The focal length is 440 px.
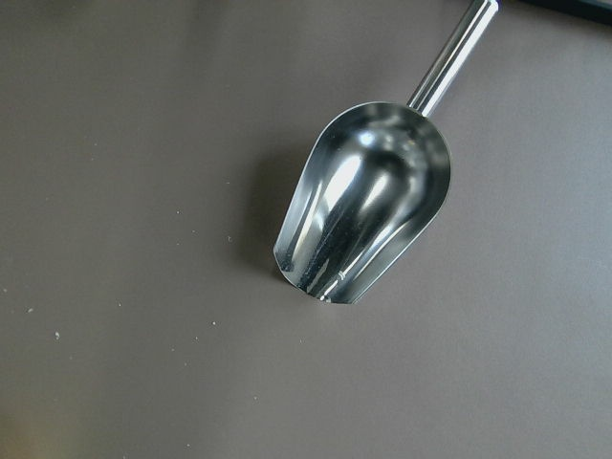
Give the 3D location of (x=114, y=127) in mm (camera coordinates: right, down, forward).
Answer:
(-149, -78, 343)

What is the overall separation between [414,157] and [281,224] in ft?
0.361

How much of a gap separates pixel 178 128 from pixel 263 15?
0.116 metres

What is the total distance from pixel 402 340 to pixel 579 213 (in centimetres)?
17.4

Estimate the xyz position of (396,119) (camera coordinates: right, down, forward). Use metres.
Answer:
(0.063, -0.077, 0.312)

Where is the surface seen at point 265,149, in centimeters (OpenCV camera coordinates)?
(-3.3, -6.1, 34.5)

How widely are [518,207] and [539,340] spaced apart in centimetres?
10.3

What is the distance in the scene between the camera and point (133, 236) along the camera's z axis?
0.333m

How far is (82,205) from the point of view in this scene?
0.334 m

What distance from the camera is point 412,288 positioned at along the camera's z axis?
0.338 meters

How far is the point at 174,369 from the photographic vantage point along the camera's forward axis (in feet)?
1.059

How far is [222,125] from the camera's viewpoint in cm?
34.6

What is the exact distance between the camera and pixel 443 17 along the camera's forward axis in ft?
1.198

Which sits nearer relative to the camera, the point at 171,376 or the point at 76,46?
the point at 171,376

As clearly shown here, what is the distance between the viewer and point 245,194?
0.340 metres

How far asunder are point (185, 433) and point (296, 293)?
0.128 metres

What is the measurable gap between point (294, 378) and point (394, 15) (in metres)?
0.299

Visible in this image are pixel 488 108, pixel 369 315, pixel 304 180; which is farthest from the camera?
pixel 488 108

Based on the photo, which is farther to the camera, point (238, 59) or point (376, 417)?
point (238, 59)

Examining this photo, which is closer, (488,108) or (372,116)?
(372,116)

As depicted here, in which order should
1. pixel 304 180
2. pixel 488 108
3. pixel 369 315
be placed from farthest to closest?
pixel 488 108 → pixel 369 315 → pixel 304 180

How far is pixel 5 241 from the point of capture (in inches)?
12.94

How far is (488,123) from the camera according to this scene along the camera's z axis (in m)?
0.356
